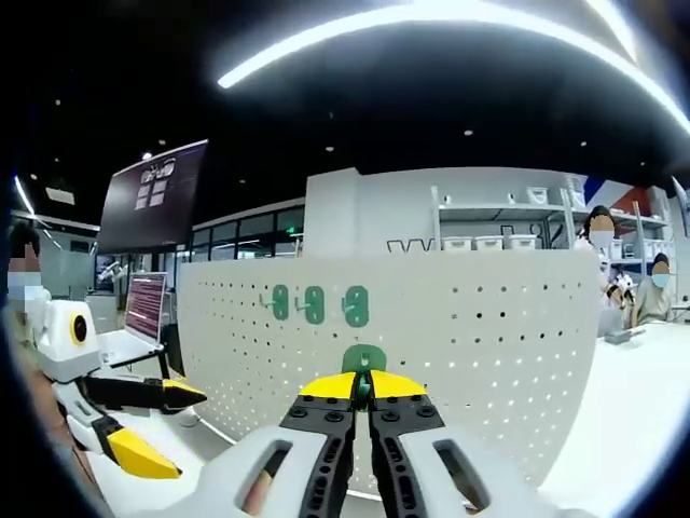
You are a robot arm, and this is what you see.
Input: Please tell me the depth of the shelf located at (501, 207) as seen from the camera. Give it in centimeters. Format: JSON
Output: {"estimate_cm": 190.4}
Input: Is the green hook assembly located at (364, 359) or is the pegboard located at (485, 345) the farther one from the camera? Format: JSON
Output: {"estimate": "pegboard"}
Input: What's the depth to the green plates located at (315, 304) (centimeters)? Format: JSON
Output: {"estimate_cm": 26.0}
